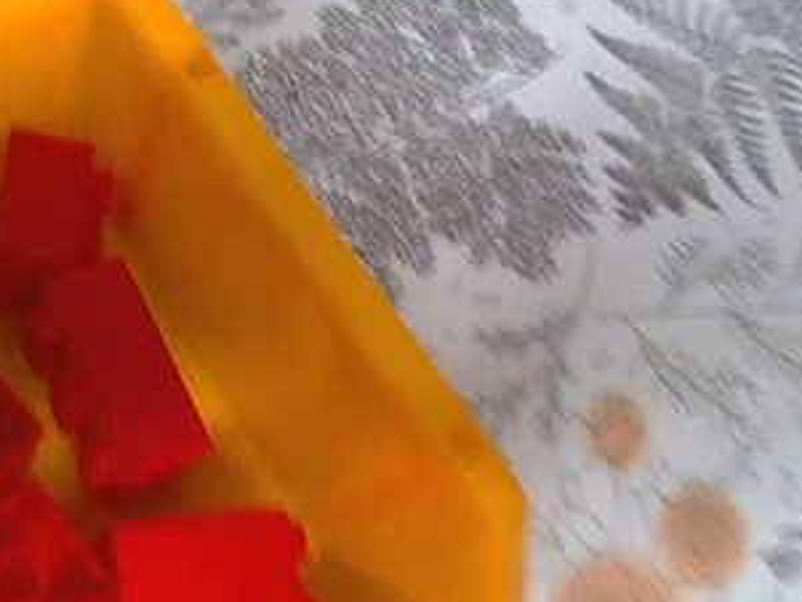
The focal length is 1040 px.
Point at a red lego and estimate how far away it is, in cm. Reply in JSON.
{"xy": [97, 350], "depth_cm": 22.3}
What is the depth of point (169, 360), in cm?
22.7
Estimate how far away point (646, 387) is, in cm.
30.3
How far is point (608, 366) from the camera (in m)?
0.301
